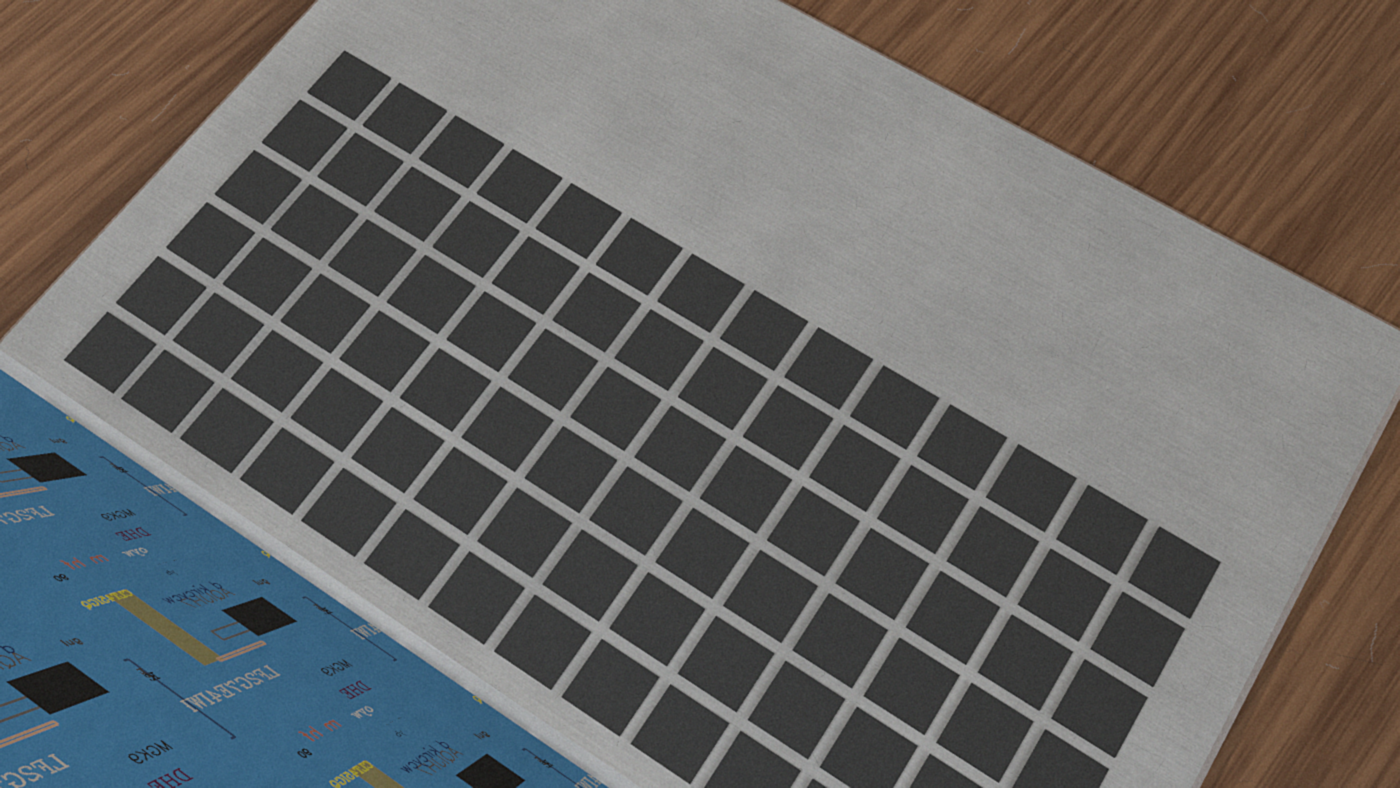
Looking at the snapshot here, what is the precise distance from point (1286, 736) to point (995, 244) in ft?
0.45

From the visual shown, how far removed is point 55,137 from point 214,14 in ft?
0.19

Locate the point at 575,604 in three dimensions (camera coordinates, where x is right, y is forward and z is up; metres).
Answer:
(-0.029, 0.340, -0.049)

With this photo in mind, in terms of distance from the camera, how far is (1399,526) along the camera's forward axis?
1.184ft

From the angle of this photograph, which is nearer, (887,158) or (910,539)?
(910,539)

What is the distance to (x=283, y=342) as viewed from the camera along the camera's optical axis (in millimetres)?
366

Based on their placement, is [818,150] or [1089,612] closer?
[1089,612]

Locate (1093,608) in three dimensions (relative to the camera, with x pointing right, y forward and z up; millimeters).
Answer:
(91, 340, -50)

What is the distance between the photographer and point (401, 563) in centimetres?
34.4

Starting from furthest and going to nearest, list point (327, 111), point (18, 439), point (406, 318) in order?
point (327, 111)
point (406, 318)
point (18, 439)

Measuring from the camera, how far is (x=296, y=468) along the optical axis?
1.158ft

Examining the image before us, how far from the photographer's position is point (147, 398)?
0.36 meters

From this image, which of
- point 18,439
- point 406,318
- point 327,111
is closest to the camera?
point 18,439

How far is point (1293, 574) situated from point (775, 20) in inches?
7.78

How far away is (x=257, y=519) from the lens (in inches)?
13.74

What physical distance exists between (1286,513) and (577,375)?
0.571 ft

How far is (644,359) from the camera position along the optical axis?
364 mm

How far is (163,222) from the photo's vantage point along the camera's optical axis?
380mm

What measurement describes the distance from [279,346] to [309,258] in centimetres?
2.6

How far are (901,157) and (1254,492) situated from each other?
0.12 m

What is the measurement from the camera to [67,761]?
0.765ft

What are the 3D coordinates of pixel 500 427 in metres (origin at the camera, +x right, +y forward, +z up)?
(-0.049, 0.357, -0.008)

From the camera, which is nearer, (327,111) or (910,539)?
(910,539)
